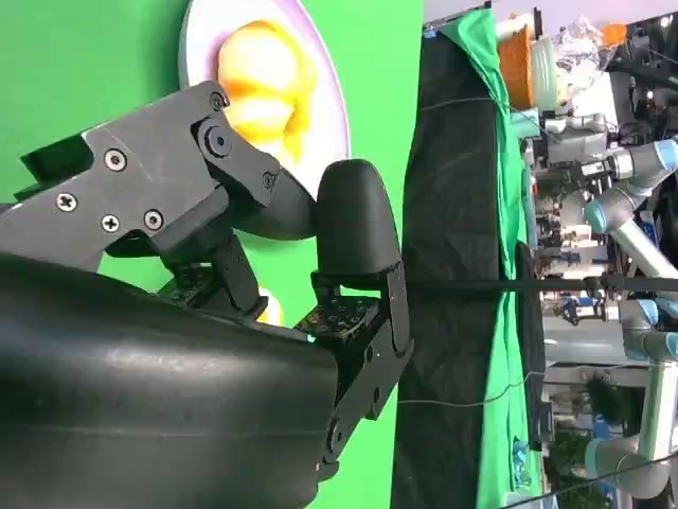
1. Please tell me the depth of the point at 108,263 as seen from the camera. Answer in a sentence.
The camera is separated from the point at 108,263 by 221 millimetres.
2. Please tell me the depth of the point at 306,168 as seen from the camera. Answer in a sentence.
The camera is separated from the point at 306,168 by 369 millimetres.
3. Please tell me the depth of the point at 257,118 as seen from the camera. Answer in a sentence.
The camera is separated from the point at 257,118 by 272 millimetres.
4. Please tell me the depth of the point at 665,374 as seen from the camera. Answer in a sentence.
The camera is separated from the point at 665,374 by 1017 millimetres.
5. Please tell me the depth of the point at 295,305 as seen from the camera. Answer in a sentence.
The camera is separated from the point at 295,305 by 363 millimetres.
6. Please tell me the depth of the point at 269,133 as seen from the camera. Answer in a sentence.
The camera is separated from the point at 269,133 by 286 millimetres.
